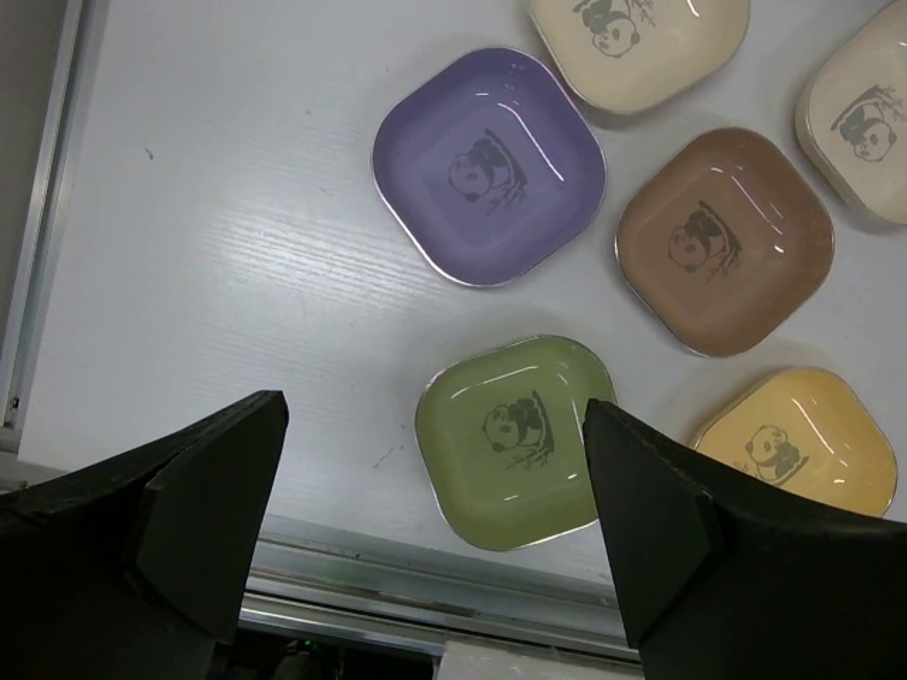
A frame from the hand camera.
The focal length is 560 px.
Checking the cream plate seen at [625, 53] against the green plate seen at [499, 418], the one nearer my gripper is the green plate.
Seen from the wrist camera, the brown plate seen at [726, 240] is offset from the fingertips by 213 millimeters right.
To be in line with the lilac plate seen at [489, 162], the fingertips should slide 30 millimeters right.
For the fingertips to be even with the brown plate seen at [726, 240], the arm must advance 252 millimeters.
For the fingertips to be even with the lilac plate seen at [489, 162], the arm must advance 281 millimeters.
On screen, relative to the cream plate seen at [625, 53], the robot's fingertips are lower.
